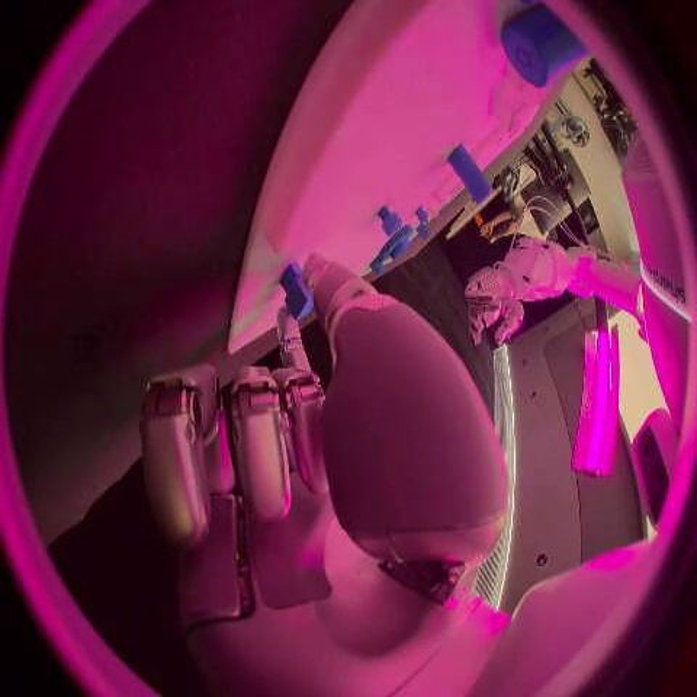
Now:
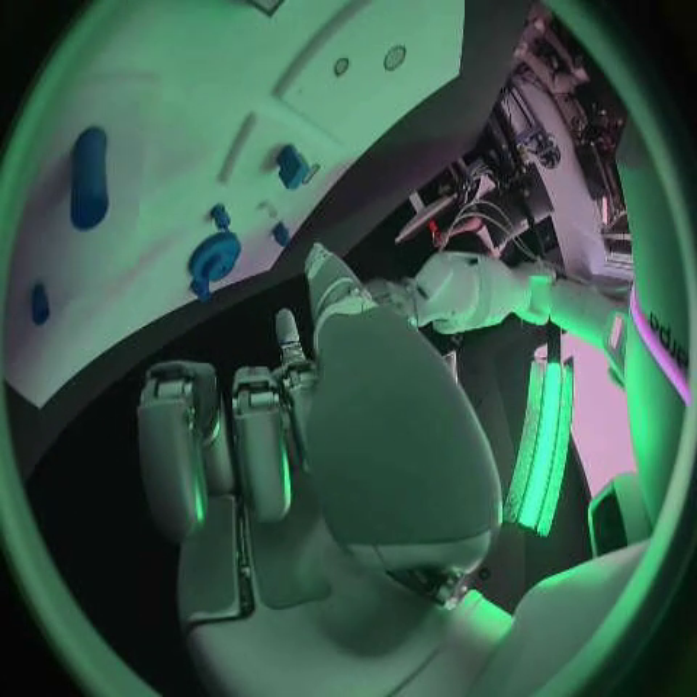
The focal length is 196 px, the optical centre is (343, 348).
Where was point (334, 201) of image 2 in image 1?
[445, 208]
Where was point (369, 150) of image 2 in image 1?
hidden
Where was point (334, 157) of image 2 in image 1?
hidden
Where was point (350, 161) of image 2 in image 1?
hidden
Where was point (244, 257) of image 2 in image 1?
hidden
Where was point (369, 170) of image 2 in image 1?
hidden
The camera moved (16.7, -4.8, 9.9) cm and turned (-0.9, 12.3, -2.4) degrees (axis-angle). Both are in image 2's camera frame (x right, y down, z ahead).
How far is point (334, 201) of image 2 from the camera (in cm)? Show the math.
Same point in image 1: (445, 208)
Lens distortion: too large to triangulate
Estimated depth ≈ 28.8 cm
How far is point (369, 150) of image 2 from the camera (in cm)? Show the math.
Same point in image 1: hidden, so can't triangulate
Estimated depth ≈ 20.7 cm
